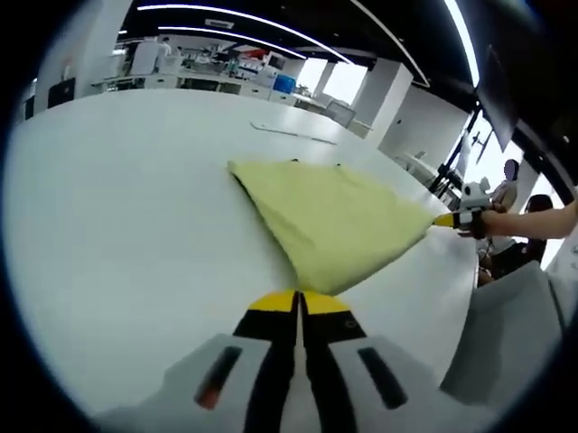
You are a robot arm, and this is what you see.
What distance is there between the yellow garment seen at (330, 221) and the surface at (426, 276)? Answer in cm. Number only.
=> 17.0
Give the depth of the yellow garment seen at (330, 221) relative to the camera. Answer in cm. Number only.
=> 22.9
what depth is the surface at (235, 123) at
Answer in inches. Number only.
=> 16.5
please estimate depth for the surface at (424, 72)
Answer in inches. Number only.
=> 112.3
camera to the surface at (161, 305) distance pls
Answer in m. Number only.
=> 0.090
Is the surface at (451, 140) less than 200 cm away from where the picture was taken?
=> no
